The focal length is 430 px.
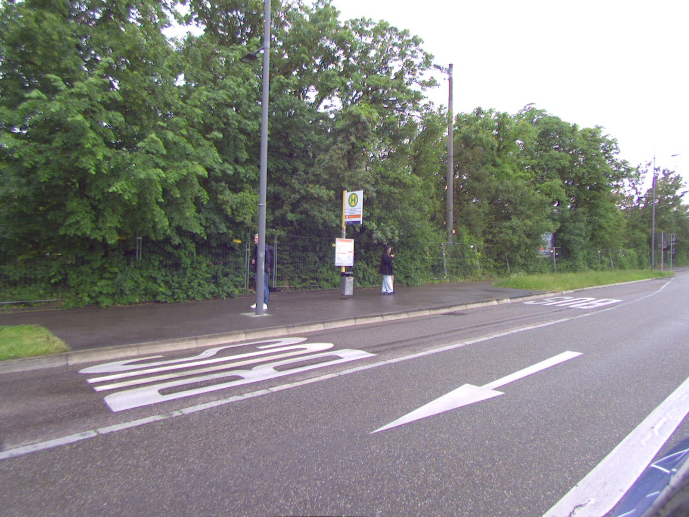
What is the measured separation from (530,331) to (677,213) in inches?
2215

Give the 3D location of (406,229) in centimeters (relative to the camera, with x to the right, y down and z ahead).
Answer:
(279, -127, 1955)

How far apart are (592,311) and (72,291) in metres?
14.4

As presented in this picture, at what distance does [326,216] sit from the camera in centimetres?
1462

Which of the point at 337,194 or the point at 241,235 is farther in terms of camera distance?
the point at 337,194

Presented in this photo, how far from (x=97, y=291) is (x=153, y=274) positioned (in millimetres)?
1505

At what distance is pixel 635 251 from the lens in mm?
45602

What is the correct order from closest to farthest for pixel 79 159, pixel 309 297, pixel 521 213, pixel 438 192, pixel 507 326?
pixel 79 159 → pixel 507 326 → pixel 309 297 → pixel 438 192 → pixel 521 213

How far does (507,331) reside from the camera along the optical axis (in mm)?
9071

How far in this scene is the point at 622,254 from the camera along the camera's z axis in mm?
43187

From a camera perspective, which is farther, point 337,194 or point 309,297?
point 337,194

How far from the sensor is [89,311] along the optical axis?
1010 cm

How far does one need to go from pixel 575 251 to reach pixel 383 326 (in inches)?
1176

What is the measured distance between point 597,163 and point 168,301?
3494 centimetres

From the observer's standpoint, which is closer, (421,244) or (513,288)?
(513,288)

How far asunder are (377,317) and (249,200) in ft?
17.9

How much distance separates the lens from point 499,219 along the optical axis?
2784 cm

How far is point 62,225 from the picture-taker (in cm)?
960

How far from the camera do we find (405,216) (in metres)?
18.8

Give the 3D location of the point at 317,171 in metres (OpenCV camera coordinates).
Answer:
(-0.97, -2.91, 14.76)

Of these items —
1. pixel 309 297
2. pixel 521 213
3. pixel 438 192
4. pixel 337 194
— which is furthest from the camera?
pixel 521 213

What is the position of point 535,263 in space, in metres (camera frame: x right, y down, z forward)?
(12.60, 0.34, 29.02)

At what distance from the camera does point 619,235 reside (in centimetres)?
4261
